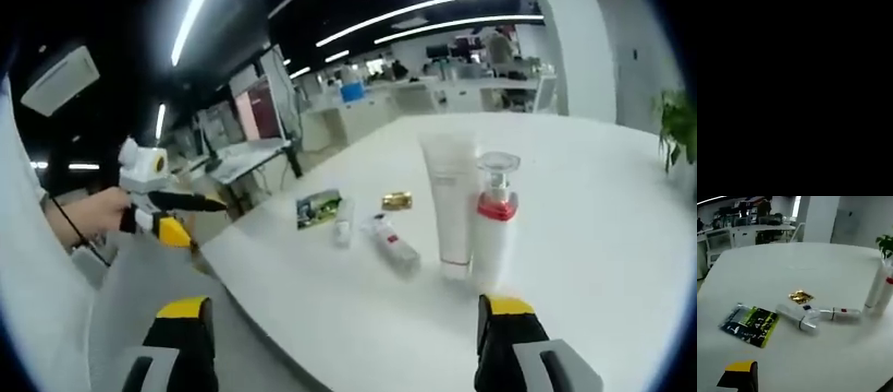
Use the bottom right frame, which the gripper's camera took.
The z-distance from the camera to the spot at pixel 858,198 is two hundred fifty centimetres.
Compared with the desk @ 841,359, the spot at pixel 880,216 is farther from the lens by one hundred eighty-four centimetres.
Between the spot at pixel 854,242 and the spot at pixel 753,230, the one more in the foreground is the spot at pixel 753,230.
The spot at pixel 797,200 is at a depth of four hundred eighty centimetres.
Between the spot at pixel 768,341 and the spot at pixel 814,241, the nearer to the camera turns out to be the spot at pixel 768,341.
The spot at pixel 858,198 lies at a distance from the desk @ 841,359 of about three hundred seventy-four centimetres.
The spot at pixel 753,230 and the spot at pixel 854,242 sit about two hundred forty-three centimetres from each other.
